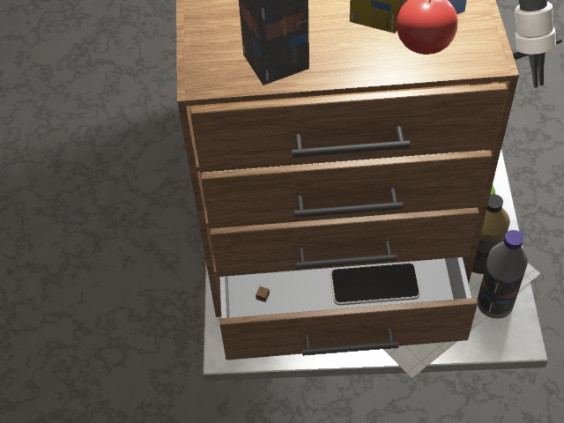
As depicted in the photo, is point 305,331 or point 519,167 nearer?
point 305,331

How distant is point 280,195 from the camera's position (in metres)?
1.378

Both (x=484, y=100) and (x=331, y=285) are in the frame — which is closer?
(x=484, y=100)

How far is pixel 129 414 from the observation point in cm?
253.3

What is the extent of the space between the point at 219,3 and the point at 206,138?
0.208m

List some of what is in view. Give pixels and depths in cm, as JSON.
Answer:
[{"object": "bottle", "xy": [502, 277], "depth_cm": 154.4}]

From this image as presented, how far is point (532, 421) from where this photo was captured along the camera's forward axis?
248.3 centimetres

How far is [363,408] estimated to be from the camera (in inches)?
99.25

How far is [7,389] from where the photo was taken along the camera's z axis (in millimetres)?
2589

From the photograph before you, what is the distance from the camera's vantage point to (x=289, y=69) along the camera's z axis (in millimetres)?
1229

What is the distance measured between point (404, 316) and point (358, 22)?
1.656 ft

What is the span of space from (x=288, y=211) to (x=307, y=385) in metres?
1.250

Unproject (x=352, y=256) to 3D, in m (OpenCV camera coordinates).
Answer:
(0.114, 0.073, 1.523)

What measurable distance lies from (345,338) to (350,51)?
53.2 cm

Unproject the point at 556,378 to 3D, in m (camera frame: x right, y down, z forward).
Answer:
(0.752, 0.457, 2.554)

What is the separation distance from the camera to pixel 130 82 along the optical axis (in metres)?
3.281

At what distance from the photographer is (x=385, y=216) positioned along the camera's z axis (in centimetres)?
145.4
